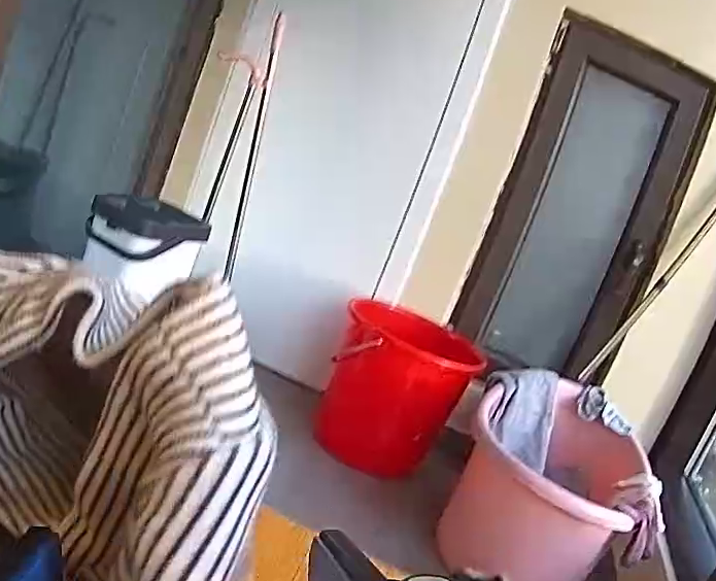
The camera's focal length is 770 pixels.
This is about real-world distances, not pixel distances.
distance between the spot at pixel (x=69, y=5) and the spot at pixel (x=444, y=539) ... 155 cm
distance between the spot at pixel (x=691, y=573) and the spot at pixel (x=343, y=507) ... 74 cm
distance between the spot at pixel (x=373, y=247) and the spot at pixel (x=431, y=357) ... 43 cm
